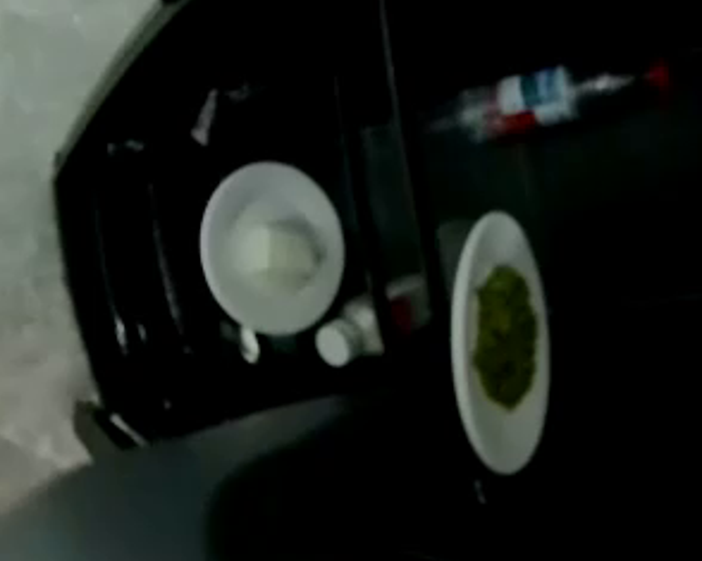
<question>Point to a bottle, then give the depth in cm. Not visible? Then just say "N/A".</question>
<answer>(543, 103), 27.1 centimetres</answer>
<question>dist the surface at (321, 340) to the surface at (244, 227), in cm? Just the number.</question>
<answer>12.0</answer>
<question>I want to know how far the white bowl near (273, 247) is from the camera. I need it in cm. Just the number. Not visible? Then just say "N/A".</question>
<answer>31.4</answer>
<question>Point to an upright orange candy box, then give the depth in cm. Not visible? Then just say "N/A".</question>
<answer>N/A</answer>
<question>Could you estimate how far the surface at (495, 201) is from the camera, in cm? Just the number.</question>
<answer>37.6</answer>
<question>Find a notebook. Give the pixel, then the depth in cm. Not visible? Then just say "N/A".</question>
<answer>N/A</answer>
